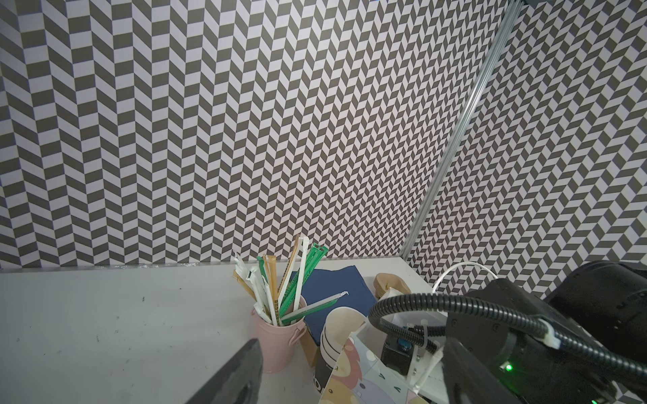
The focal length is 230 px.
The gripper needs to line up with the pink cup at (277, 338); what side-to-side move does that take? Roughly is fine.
Left: 11 centimetres.
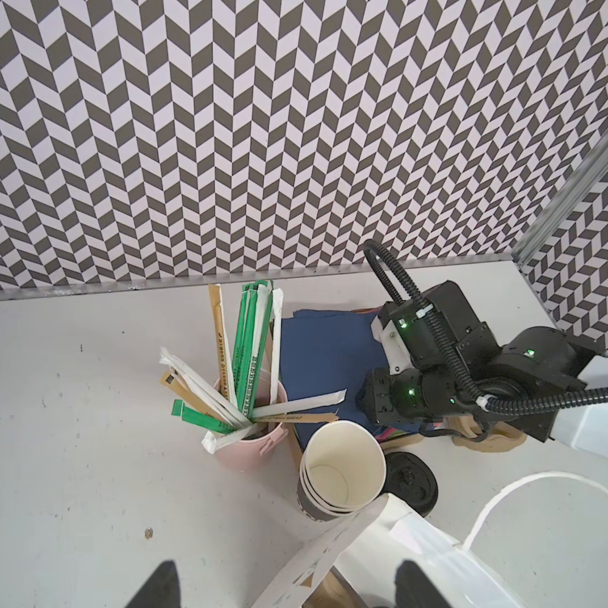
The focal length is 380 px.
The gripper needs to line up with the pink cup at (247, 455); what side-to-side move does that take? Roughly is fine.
Left: 3 centimetres.
